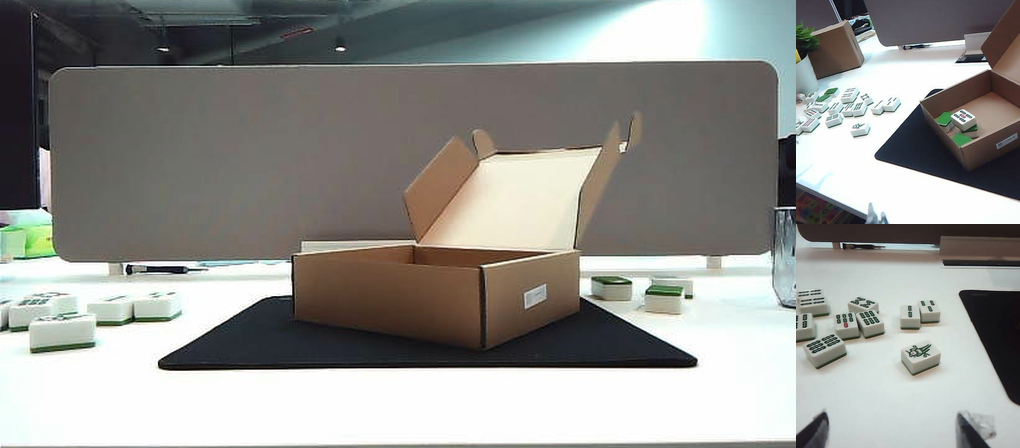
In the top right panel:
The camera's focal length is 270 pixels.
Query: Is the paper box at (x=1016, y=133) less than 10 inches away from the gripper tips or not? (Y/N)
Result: N
